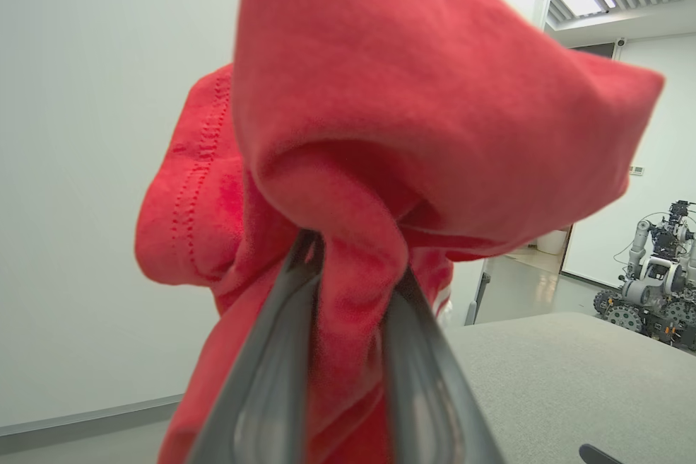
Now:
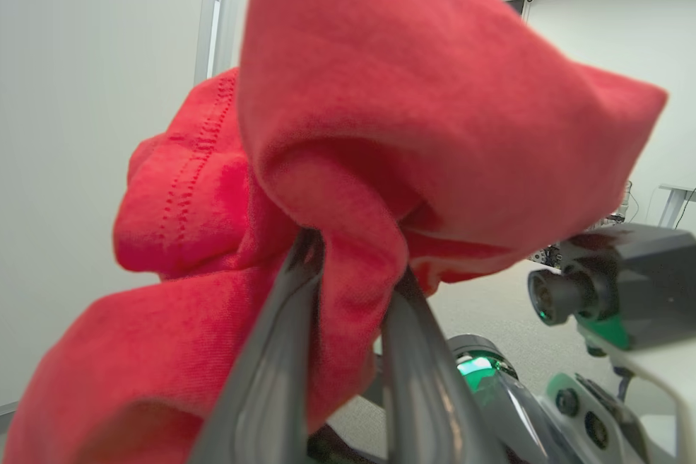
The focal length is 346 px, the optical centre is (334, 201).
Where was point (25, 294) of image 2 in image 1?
[130, 310]
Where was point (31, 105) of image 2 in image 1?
[159, 145]
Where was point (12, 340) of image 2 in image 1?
[114, 351]
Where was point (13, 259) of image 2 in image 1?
[126, 278]
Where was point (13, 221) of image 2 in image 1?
[131, 243]
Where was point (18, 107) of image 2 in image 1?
[148, 147]
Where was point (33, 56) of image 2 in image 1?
[165, 104]
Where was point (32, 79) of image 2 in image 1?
[162, 124]
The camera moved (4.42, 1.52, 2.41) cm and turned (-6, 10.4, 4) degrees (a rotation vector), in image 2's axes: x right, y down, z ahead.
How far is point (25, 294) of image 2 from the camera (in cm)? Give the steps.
In image 1: (130, 310)
Lens distortion: too large to triangulate
Depth: about 62.8 cm
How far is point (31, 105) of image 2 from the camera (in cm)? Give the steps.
In image 1: (159, 145)
Lens distortion: too large to triangulate
Depth: about 57.7 cm
